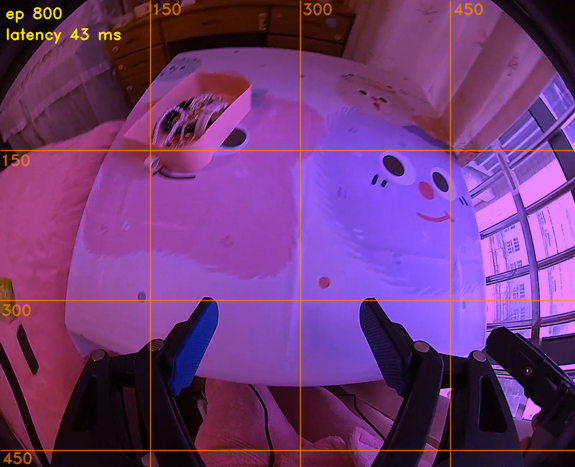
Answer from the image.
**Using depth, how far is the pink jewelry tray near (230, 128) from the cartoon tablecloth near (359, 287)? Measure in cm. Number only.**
27.6

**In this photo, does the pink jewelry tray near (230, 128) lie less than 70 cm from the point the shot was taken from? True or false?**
True

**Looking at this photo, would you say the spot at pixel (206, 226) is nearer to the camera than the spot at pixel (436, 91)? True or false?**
True

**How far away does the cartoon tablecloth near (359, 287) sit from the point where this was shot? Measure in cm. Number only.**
24.3

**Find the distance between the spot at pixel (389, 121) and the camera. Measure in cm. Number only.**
33.4

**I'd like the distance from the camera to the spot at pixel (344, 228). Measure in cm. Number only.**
26.1

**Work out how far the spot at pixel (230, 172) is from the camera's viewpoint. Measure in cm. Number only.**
27.0

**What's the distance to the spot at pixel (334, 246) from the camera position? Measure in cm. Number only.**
25.4

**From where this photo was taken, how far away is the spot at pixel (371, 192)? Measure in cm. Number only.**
28.1

